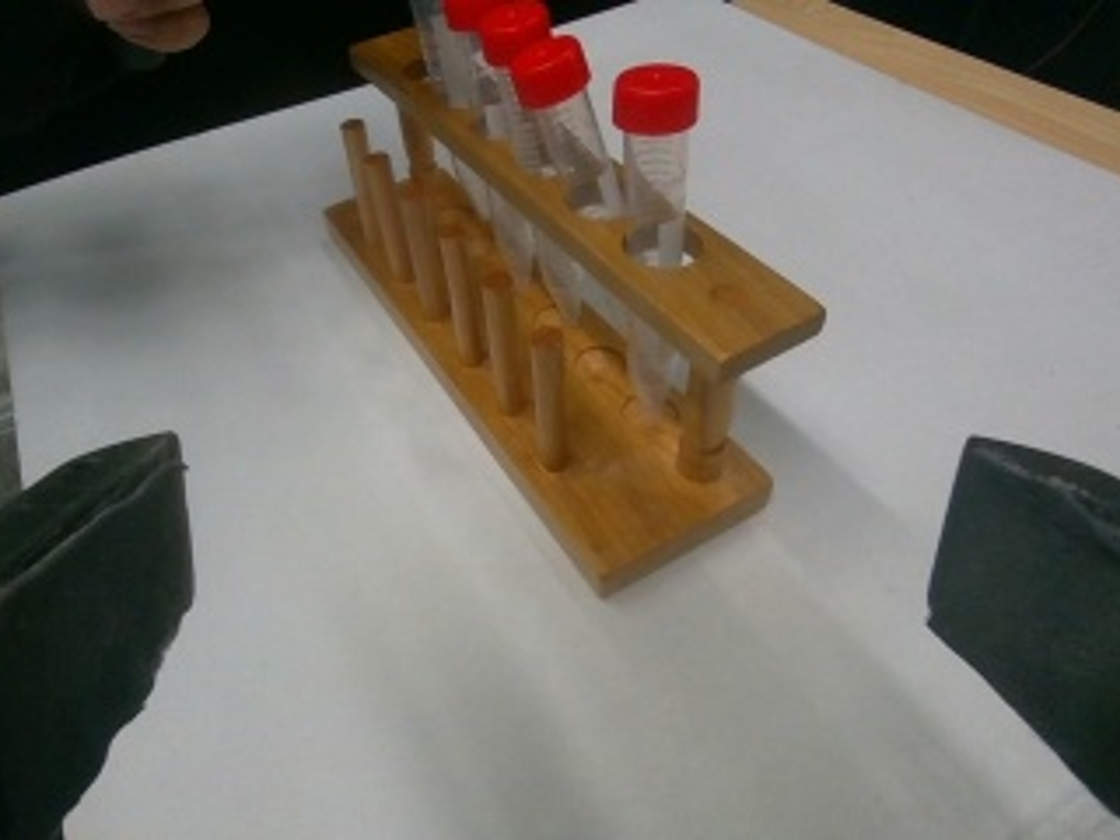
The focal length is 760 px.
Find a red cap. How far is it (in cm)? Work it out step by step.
Position in the image: (656, 96)
Edges: (614, 99), (698, 99)
Apparent size = 698 − 614 = 84 px
Real size ≈ 2.0 cm
Depth = focal length × real size / apparent size = 760 × 2.0 / 84 = 18.1 cm
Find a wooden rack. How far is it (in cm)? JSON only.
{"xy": [638, 481], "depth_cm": 24.8}
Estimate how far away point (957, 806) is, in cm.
19.1
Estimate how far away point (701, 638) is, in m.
0.23
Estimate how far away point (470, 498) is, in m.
0.27
